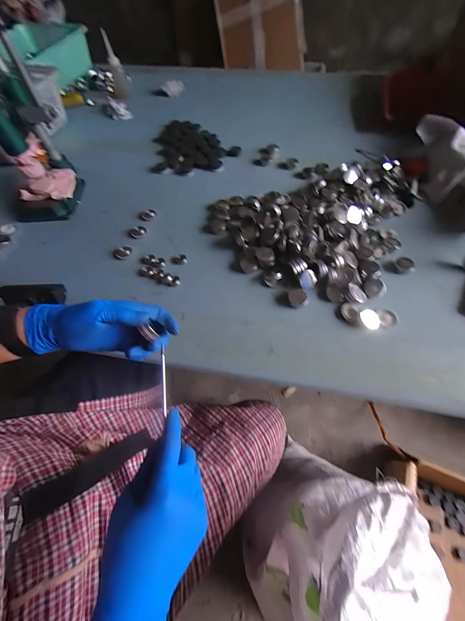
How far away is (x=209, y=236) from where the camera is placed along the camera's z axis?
52.5cm

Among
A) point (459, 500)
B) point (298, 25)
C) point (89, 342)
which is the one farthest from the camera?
point (298, 25)

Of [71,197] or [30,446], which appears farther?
[71,197]

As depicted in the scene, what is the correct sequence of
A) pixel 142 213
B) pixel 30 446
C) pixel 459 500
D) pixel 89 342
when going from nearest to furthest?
pixel 89 342 < pixel 30 446 < pixel 142 213 < pixel 459 500

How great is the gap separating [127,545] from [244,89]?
1488 mm

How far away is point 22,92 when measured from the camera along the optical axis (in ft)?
1.73

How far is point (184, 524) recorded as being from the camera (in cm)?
20.6

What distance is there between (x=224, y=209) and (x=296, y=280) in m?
0.25

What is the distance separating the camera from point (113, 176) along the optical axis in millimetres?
666

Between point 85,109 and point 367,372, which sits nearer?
point 367,372

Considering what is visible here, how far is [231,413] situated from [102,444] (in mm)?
226

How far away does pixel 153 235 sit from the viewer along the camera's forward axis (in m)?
0.54

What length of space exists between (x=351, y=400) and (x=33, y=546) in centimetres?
101.5

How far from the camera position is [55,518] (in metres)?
0.29

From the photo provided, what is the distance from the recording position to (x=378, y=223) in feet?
1.71

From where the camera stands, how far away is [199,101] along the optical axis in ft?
3.67

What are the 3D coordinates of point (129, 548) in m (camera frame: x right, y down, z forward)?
(-0.079, 0.183, 0.189)

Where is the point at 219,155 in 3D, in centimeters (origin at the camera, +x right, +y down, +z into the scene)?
(-3.5, -42.3, 67.3)

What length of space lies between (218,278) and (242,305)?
0.08m

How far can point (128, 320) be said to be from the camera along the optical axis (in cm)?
28.3

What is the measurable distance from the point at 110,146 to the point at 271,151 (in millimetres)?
461

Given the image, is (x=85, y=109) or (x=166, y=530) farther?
(x=85, y=109)

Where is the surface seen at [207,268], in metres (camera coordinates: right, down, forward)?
(-0.048, -0.083, 0.484)
